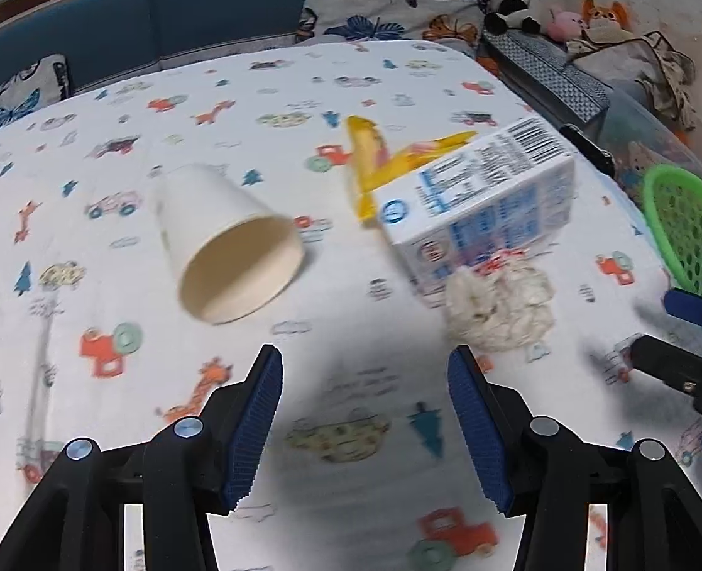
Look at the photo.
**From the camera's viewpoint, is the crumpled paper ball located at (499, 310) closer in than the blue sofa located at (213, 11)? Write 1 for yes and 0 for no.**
1

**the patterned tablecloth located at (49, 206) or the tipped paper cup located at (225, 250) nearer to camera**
tipped paper cup

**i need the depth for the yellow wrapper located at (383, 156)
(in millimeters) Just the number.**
260

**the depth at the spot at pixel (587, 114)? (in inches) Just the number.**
32.3

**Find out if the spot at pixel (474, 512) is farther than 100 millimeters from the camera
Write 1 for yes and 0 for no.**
1

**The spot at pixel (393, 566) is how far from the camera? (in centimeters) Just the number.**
14.9

